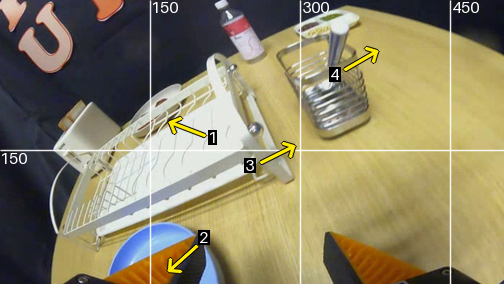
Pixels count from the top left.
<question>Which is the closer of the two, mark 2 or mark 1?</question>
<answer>Mark 2</answer>
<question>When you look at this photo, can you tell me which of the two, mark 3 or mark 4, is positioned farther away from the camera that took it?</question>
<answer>Mark 4</answer>
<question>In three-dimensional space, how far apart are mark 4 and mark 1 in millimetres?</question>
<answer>492 mm</answer>
